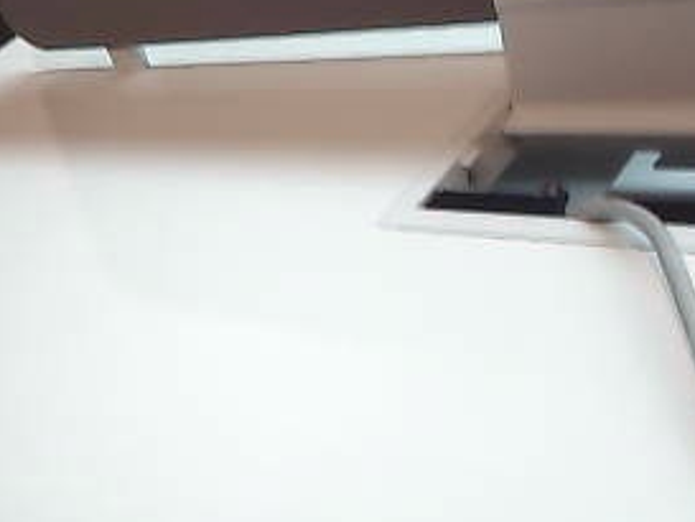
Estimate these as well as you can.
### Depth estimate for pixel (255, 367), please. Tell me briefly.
Roughly 44.2 centimeters from the viewpoint.

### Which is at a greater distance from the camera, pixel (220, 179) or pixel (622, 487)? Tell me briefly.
Pixel (220, 179), I'd say.

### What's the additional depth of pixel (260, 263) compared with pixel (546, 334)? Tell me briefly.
Around 10.2 centimeters deeper.

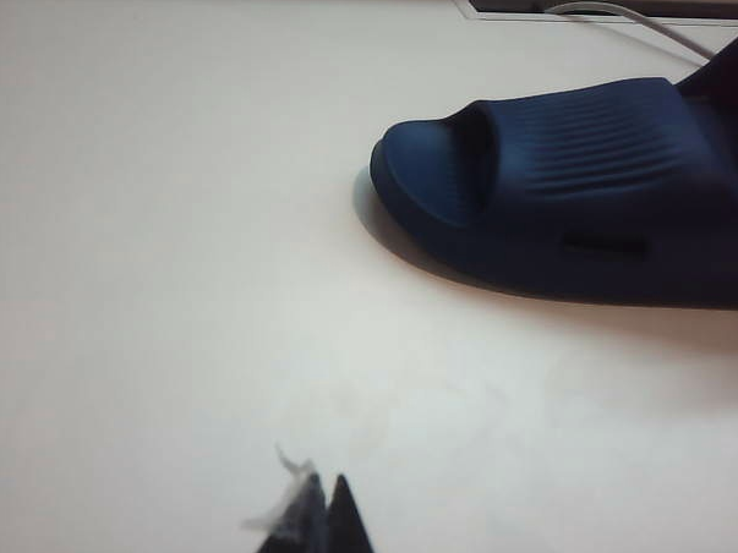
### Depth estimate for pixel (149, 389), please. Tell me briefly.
Roughly 20.9 centimeters from the viewpoint.

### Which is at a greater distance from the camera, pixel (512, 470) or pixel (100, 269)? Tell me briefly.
Pixel (100, 269), I'd say.

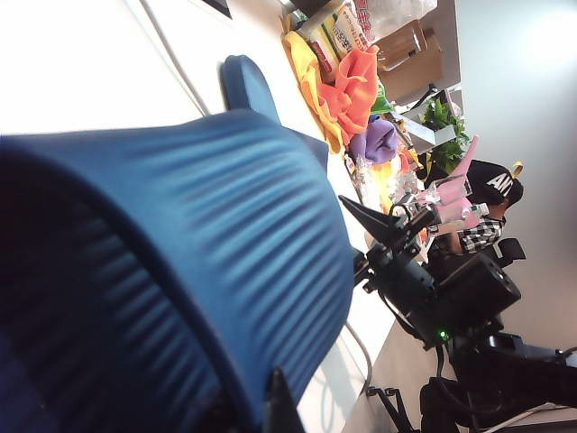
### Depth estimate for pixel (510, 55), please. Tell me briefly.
Roughly 294.3 centimeters from the viewpoint.

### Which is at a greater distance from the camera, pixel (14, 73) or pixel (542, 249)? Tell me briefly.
Pixel (542, 249), I'd say.

